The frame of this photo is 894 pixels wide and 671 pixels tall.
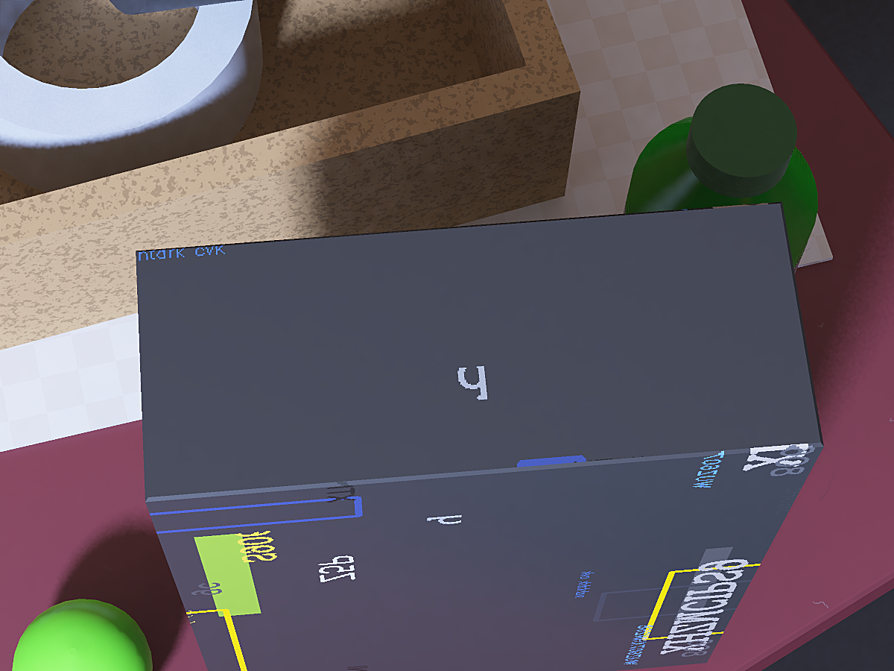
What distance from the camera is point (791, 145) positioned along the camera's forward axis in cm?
59.4

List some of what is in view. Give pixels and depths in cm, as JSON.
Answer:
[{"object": "box", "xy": [475, 439], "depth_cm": 48.4}]

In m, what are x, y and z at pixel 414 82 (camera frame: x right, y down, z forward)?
(-0.012, -0.091, 0.752)

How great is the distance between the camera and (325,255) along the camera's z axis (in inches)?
19.73

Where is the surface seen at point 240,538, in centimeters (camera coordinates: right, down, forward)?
(-5.0, 4.9, 50.9)

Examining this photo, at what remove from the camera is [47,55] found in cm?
75.4

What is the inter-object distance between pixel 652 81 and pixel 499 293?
279mm

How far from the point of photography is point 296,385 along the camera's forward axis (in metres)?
0.49

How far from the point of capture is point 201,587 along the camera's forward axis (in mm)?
545

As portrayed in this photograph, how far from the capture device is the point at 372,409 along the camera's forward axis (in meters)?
0.49

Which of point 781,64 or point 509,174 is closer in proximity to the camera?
point 509,174

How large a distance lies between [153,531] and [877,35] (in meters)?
1.12

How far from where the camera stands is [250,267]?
0.50 metres

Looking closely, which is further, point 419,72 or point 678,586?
point 419,72

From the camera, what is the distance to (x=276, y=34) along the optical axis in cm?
75.9

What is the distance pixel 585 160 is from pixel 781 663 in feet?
2.67

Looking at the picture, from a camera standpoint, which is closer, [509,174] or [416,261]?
[416,261]

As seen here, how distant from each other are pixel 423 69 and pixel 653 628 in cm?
23.3
